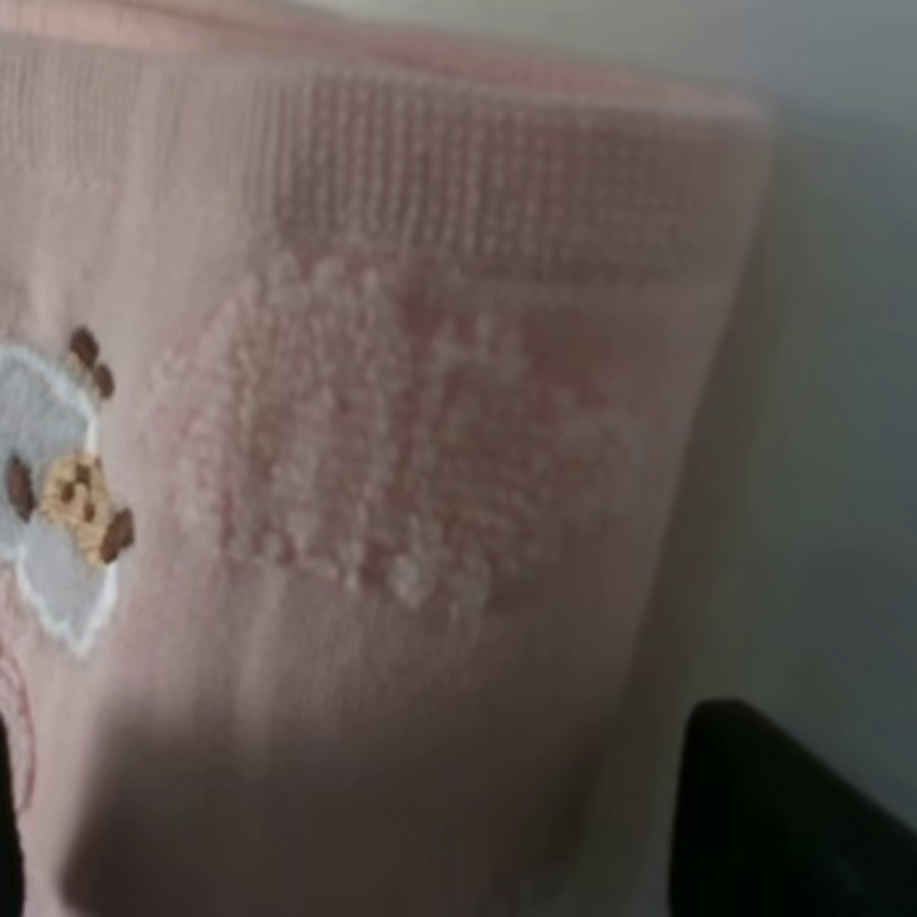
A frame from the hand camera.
The side offset from the fingertips to the pink towel at (x=228, y=367) works out to 0.9 centimeters to the left.
Looking through the camera, the pink towel at (x=228, y=367) is about 10.7 centimeters away.
